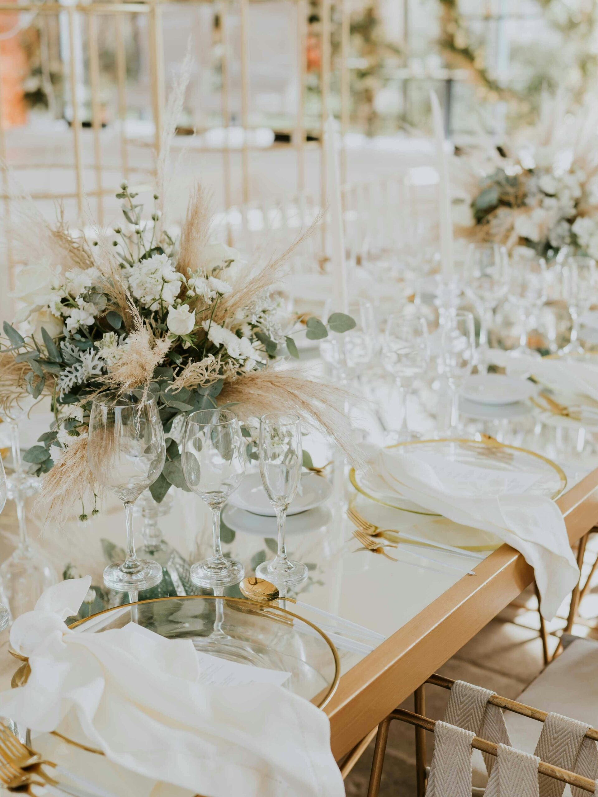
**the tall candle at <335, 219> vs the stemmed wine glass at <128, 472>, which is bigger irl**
The tall candle.

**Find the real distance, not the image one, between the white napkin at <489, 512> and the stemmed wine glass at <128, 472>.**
47cm.

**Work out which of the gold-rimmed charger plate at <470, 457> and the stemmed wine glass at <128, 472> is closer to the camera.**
The stemmed wine glass.

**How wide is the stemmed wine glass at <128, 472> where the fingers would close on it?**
8cm.

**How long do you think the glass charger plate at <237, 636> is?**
30cm.

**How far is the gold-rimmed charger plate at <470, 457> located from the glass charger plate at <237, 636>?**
58cm.

